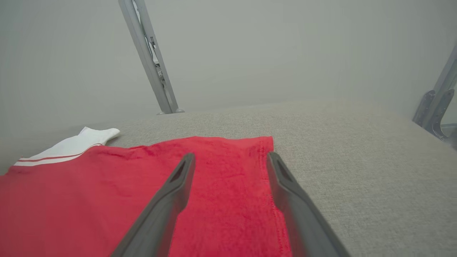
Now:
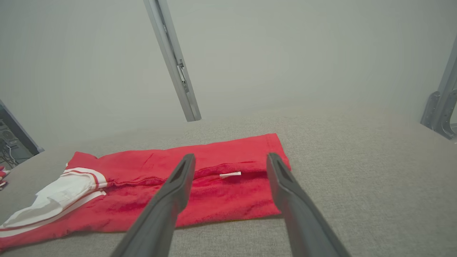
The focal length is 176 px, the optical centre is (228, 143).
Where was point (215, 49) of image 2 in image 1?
[193, 26]
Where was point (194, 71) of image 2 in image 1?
[168, 52]
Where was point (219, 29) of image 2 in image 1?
[198, 2]
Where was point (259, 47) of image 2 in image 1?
[246, 28]
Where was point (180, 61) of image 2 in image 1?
[151, 39]
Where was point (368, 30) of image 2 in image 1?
[370, 16]
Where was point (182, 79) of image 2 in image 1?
[155, 61]
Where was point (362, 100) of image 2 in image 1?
[355, 95]
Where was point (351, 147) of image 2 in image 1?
[357, 168]
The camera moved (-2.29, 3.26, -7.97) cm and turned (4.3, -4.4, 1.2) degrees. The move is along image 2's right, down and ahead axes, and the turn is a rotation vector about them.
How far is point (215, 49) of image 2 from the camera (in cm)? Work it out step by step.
In image 1: (193, 26)
Lens distortion: small
Corrected for the turn = (193, 26) rotated by (-4.3, 4.4, -1.2) degrees = (206, 46)
Shift in x = 206 - 215 = -9 px, too small to triangulate
Depth ≈ 65.6 cm
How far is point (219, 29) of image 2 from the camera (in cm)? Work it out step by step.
In image 1: (198, 2)
Lens distortion: small
Corrected for the turn = (198, 2) rotated by (-4.3, 4.4, -1.2) degrees = (210, 24)
Shift in x = 210 - 219 = -9 px, too small to triangulate
Depth ≈ 62.0 cm
